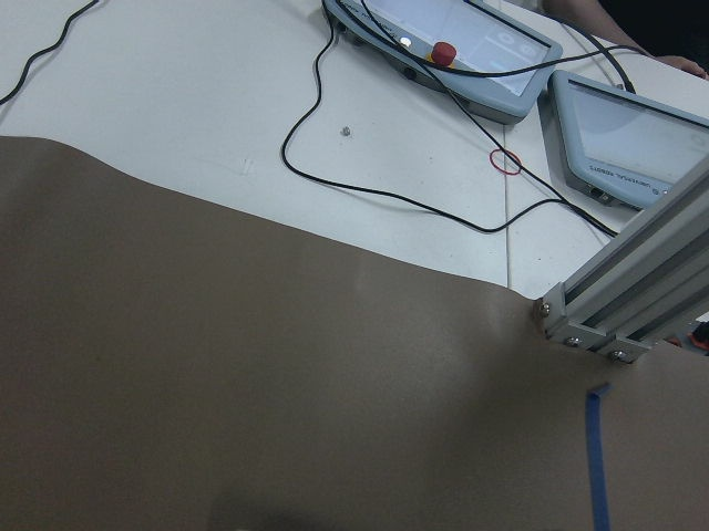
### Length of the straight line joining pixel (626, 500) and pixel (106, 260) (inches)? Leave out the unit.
12.6

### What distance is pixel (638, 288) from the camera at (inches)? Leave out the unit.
11.3

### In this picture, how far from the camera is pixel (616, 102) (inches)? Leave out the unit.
28.2

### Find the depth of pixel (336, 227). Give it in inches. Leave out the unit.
18.9

